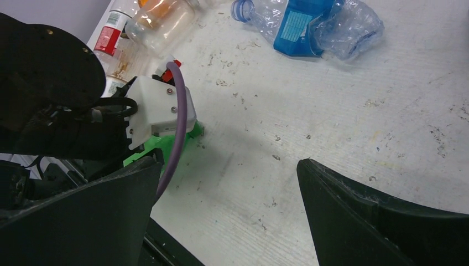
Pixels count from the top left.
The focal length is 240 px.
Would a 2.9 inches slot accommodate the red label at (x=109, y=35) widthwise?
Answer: Yes.
